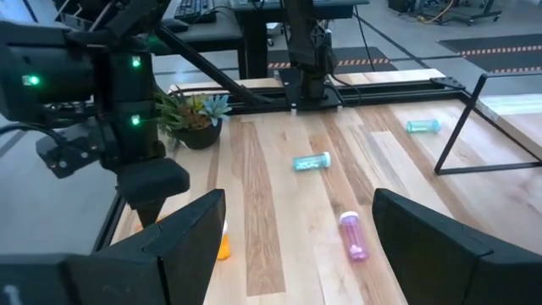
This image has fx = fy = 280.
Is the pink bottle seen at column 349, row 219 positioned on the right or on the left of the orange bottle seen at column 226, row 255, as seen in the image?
right
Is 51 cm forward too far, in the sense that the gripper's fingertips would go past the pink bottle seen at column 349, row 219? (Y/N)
Y
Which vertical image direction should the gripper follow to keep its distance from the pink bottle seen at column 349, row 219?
up
